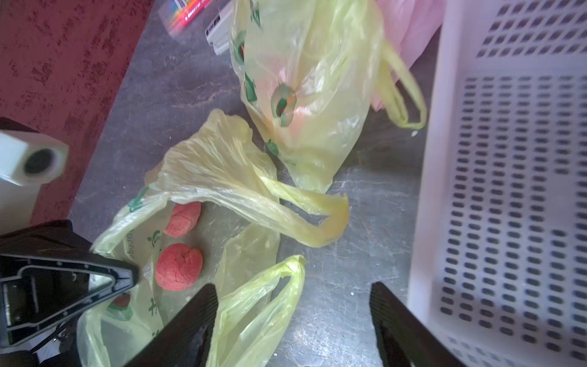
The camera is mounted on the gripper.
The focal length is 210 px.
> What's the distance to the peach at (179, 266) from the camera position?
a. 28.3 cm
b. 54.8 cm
a. 28.3 cm
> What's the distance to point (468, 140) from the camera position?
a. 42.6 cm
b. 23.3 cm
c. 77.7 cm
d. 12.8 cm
b. 23.3 cm
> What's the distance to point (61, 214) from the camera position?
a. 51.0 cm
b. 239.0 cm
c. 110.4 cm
a. 51.0 cm
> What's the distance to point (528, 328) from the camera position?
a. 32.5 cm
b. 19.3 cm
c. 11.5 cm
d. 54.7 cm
b. 19.3 cm
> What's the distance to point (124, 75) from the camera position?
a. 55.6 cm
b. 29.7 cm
a. 55.6 cm
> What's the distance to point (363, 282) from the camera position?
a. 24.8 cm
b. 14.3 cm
a. 24.8 cm
